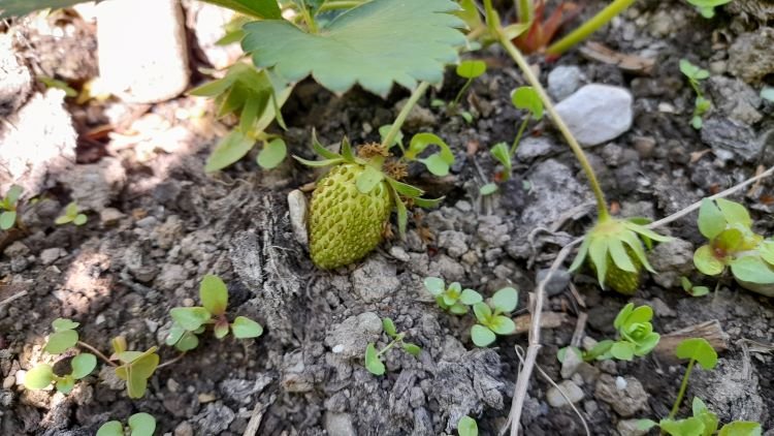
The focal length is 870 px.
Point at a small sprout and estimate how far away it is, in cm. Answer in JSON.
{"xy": [494, 317], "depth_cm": 22.0}
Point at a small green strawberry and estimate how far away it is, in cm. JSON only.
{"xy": [616, 253], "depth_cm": 22.0}
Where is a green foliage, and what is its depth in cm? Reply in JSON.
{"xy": [208, 317], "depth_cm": 21.2}
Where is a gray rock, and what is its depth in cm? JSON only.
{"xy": [598, 113], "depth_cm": 25.8}
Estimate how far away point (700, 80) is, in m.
0.27
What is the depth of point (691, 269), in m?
0.23
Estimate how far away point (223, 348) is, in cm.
21.6
